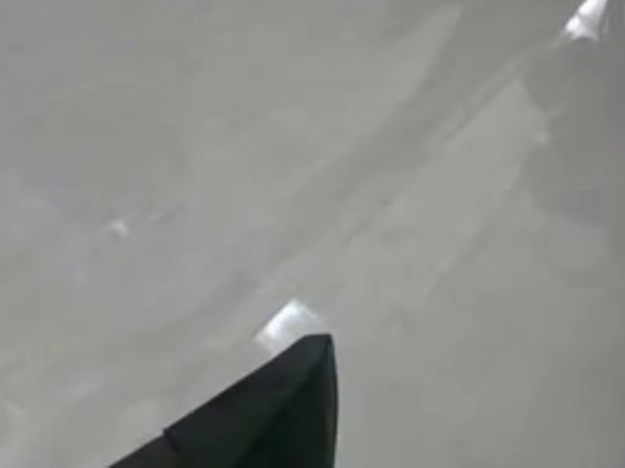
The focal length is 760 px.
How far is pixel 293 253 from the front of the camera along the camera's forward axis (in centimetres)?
21.5

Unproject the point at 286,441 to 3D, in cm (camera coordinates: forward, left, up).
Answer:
(8.1, 0.2, -2.2)

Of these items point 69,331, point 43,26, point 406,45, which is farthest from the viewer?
point 406,45

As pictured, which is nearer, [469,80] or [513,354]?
[513,354]

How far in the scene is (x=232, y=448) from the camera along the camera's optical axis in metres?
0.072

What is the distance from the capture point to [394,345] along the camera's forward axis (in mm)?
208

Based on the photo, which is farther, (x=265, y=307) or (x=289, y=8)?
(x=289, y=8)

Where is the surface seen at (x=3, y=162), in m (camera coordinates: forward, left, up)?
(0.199, 0.074, 0.017)

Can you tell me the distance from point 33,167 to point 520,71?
0.208 m

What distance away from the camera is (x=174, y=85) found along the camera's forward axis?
9.33 inches

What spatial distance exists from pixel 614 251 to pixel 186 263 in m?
0.162

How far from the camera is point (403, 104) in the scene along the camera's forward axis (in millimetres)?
276

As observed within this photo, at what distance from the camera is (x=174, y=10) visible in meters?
0.258

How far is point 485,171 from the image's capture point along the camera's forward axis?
0.271 metres

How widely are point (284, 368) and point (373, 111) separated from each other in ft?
0.615

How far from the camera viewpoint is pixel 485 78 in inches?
12.19

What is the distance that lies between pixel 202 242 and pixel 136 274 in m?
0.020

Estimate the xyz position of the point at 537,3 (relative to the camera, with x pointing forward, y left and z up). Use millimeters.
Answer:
(368, -113, 115)

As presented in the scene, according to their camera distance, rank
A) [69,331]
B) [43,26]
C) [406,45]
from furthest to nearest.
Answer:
[406,45] → [43,26] → [69,331]

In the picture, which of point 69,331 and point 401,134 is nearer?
point 69,331

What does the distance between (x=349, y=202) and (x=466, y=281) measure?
0.145 feet

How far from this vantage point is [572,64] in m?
0.344

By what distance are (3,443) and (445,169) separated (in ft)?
0.533
